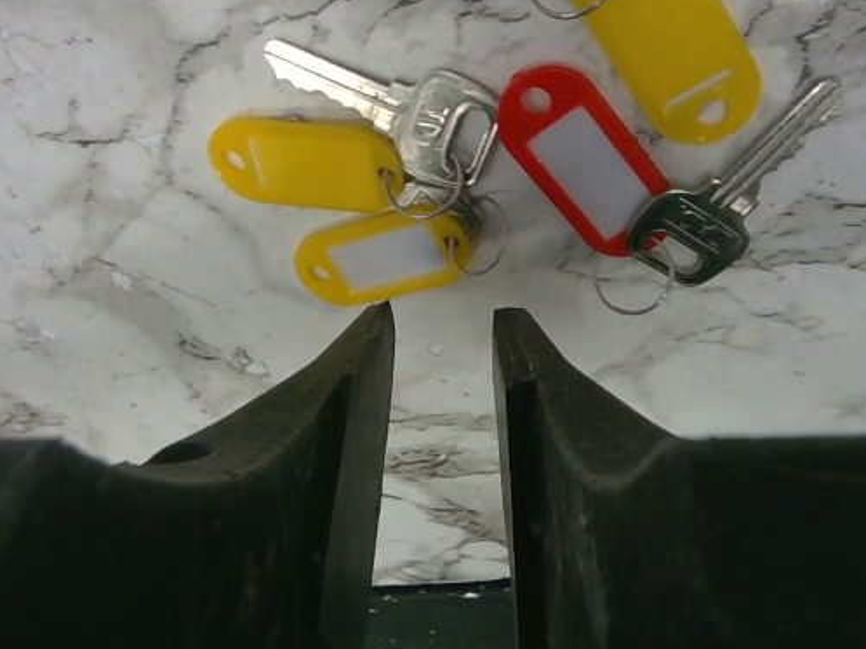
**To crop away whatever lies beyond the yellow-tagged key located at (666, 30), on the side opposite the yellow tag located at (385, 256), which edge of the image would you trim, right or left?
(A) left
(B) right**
(B)

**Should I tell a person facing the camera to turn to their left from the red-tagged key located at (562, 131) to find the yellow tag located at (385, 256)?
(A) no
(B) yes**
(A)

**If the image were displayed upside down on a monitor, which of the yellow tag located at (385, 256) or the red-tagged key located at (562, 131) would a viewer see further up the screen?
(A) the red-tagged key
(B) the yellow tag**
(B)

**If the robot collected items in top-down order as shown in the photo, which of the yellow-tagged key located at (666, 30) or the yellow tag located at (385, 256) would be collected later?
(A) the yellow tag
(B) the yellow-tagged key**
(A)

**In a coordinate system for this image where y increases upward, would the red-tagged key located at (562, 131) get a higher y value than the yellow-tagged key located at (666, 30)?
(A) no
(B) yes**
(A)

